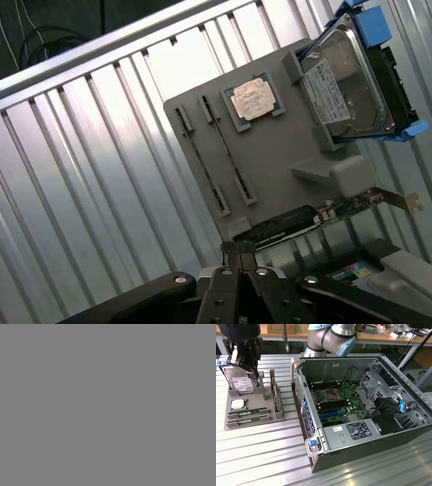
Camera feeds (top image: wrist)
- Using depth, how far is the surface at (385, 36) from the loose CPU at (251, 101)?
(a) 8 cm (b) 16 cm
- b
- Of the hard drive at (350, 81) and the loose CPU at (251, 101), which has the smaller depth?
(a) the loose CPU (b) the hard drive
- b
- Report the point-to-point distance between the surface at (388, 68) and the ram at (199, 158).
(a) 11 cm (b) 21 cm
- b
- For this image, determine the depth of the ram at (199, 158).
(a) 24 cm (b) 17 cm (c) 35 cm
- c
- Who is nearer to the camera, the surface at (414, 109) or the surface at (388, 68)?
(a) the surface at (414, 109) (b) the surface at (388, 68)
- b
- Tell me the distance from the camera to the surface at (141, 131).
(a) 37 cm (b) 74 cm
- a
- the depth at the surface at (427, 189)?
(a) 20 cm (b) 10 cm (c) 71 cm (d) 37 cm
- d
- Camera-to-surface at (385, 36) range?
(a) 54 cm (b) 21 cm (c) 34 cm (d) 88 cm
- b
